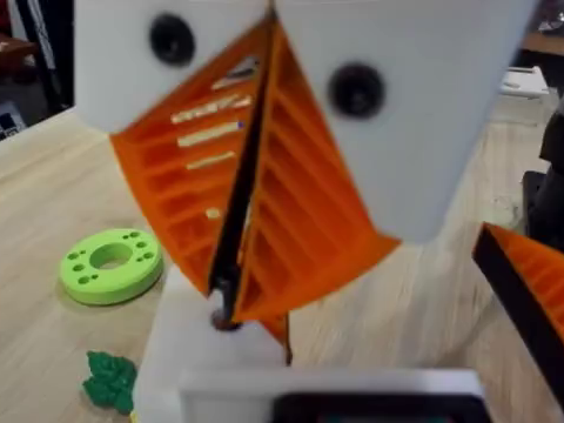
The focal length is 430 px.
The spot at 68,206 has a depth from the camera of 49.3 centimetres.
The depth of the spot at 299,42 is 8.9 centimetres.
In this photo, of the spot at 443,48 and the spot at 48,122, the one closer to the camera is the spot at 443,48.
From the viewpoint of this photo, the spot at 413,148 is 9.2 centimetres away.
Relative to the camera, the spot at 62,335 sits at a depth of 34.6 centimetres.
Measured from the camera, the spot at 246,38 is 9.8 centimetres away.
In the real scene, the spot at 246,38 and the spot at 443,48 are separated by 4.3 centimetres, point to point.
